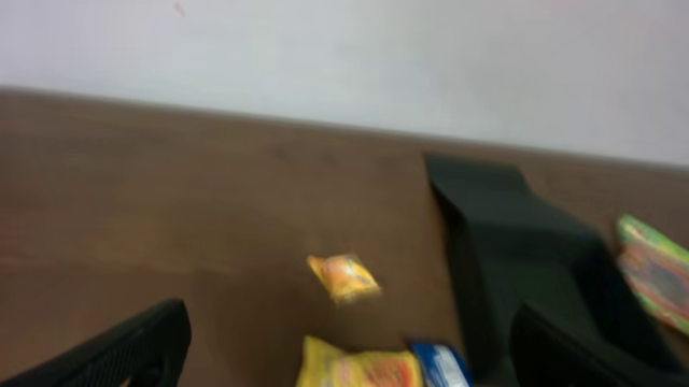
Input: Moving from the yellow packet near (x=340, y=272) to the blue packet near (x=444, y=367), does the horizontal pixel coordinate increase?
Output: yes
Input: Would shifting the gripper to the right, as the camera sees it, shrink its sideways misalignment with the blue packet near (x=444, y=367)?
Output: yes
